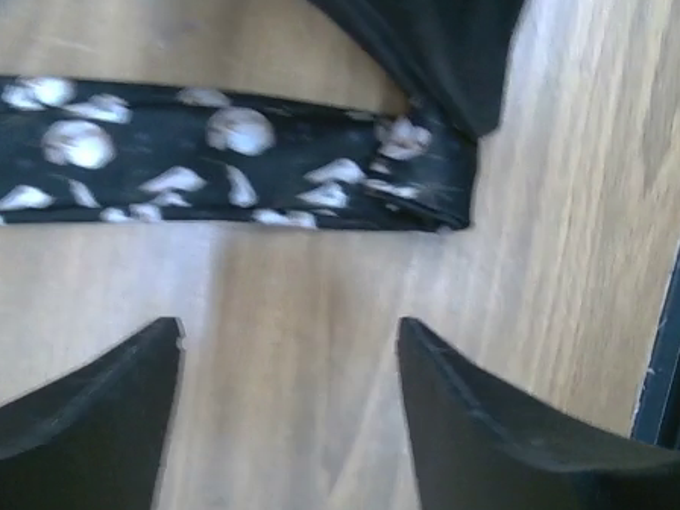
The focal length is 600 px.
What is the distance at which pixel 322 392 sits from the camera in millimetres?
215

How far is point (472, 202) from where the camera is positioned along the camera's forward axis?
197 mm

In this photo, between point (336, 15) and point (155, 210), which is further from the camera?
point (155, 210)

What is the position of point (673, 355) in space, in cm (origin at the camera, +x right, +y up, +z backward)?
(12.1, -3.7, -22.1)

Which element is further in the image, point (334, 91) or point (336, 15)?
point (334, 91)

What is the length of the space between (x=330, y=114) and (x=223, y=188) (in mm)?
43

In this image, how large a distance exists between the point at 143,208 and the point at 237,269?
0.038m

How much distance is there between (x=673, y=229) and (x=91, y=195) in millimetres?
203

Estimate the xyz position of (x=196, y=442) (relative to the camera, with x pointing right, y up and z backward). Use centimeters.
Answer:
(-5.2, -6.8, -21.4)

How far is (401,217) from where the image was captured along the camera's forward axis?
20.0 centimetres

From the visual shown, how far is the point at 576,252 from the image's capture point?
0.707 ft

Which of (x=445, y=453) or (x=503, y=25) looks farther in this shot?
(x=503, y=25)

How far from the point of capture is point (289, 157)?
19.6cm

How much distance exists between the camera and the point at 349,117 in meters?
0.198

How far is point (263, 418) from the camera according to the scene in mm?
214

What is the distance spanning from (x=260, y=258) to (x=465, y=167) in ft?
0.250

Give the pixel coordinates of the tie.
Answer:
(125,167)

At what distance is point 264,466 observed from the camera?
0.216 meters
